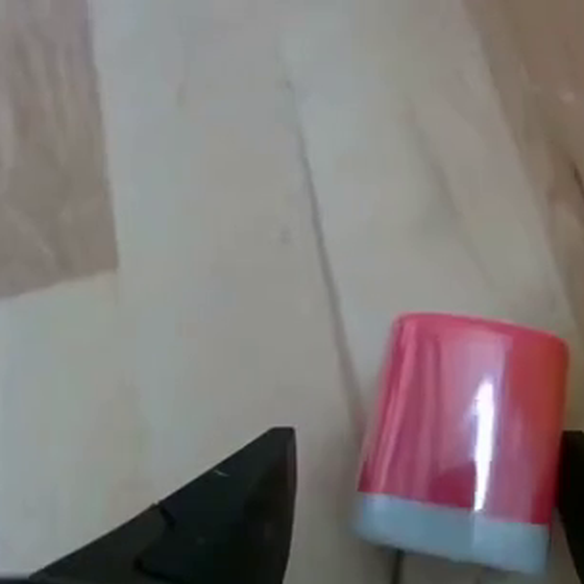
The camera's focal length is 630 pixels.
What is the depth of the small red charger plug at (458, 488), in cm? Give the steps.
True span ≈ 2.9 cm
Endpoints: (360, 478), (555, 498)
Apparent span = √((555 - 360)² + (498 - 478)²) = 196 px
Depth = focal length × true span / apparent span = 630 × 2.9 / 196 = 9.3 cm
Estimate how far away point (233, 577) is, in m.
0.073
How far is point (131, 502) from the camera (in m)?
0.117
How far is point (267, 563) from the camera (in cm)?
8.7
